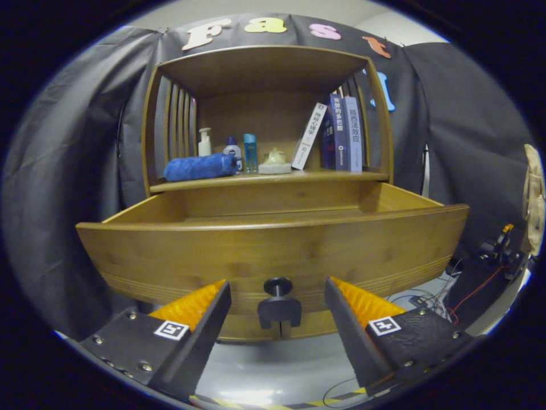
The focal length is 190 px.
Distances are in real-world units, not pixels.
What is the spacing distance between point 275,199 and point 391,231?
0.353 metres

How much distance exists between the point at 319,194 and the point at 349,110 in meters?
0.286

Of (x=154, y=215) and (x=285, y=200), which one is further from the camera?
(x=285, y=200)

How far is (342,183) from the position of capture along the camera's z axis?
1.515 ft

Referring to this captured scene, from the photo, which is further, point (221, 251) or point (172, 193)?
point (172, 193)

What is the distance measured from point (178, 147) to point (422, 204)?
0.609m

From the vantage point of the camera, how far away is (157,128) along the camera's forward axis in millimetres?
616

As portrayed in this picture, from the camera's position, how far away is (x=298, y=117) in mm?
641

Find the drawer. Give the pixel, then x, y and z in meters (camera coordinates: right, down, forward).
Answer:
(273,250), at (0.001, 0.041, 0.142)

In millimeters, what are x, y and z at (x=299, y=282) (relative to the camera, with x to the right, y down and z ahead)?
(23, 79, 151)

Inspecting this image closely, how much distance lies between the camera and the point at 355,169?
0.464 meters

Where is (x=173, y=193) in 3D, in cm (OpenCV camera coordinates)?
(-24.0, -3.3, 40.2)

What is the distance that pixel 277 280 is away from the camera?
145mm

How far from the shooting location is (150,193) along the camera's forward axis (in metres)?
0.335

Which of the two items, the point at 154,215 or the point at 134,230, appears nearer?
the point at 134,230

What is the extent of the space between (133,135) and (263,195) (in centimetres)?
65.4

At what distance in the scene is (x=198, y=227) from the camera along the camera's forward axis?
137 mm

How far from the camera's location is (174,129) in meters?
0.435
